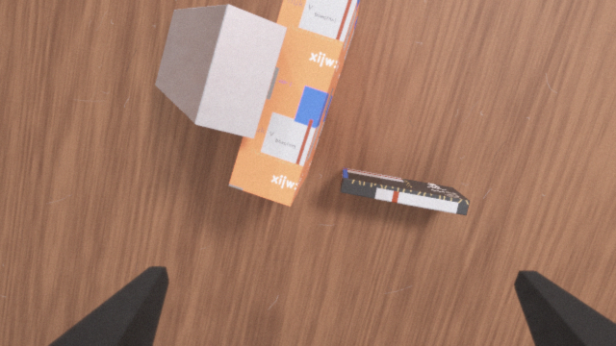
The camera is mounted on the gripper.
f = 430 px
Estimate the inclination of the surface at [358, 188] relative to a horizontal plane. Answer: 0°
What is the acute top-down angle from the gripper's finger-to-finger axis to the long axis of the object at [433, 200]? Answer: 9°
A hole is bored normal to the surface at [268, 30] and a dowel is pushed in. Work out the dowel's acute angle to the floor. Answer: 58°
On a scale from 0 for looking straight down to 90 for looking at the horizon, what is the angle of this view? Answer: 10°
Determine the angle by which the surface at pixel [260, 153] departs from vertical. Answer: 90°
